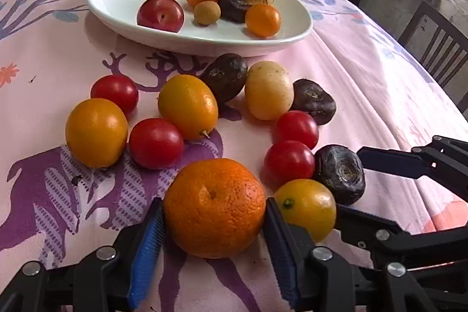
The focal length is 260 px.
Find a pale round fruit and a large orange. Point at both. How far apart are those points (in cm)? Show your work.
Pale round fruit: pixel (269, 90), depth ~ 16.6 cm
Large orange: pixel (213, 202), depth ~ 10.0 cm
Difference in the image plane ~ 6.8 cm
Depth difference = 16.6 - 10.0 = 6.6 cm
Distance = sqrt(difference in the image plane**2 + depth difference**2) = sqrt(6.8**2 + 6.6**2) = 9.5 cm
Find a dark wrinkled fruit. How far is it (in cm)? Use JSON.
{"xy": [339, 170], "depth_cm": 14.7}
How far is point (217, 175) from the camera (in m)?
0.107
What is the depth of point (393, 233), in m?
0.101
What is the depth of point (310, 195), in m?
0.120
